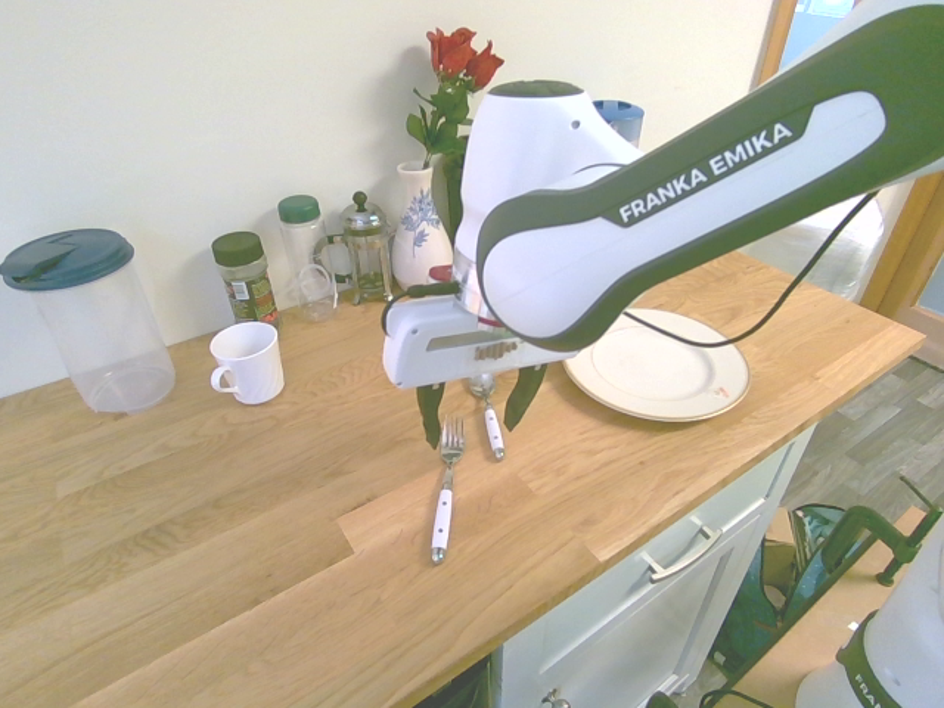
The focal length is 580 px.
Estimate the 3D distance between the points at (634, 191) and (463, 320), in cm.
23.1
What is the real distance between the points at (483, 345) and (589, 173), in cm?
19.5
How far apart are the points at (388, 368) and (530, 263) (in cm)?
22.4
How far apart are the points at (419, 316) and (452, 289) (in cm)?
3.6
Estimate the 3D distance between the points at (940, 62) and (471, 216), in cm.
28.8
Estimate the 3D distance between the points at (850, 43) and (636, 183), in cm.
9.8
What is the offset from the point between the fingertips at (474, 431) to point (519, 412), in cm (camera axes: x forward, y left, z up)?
-0.7, -4.8, 2.1
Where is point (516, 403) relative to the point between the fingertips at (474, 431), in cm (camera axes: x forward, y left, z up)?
-1.4, -4.5, 3.1
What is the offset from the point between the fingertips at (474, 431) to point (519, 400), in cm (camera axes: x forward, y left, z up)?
-2.0, -4.7, 3.5
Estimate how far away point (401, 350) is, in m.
0.49
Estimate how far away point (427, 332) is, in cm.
49.0
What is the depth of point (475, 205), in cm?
43.7
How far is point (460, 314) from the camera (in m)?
0.49
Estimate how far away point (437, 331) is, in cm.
49.4
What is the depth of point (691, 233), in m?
0.29
